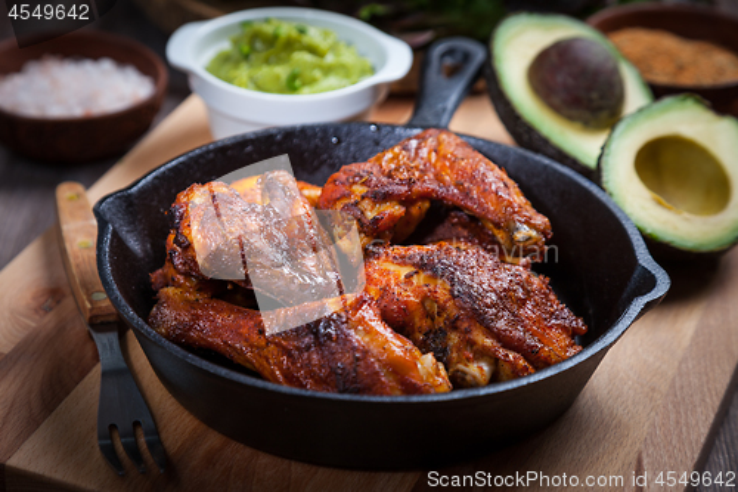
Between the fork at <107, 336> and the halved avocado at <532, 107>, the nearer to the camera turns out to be the fork.
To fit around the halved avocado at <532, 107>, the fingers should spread 6.7 centimeters.
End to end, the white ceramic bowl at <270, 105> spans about 11.7 centimeters.
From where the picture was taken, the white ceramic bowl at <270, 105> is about 48.0 centimeters away.
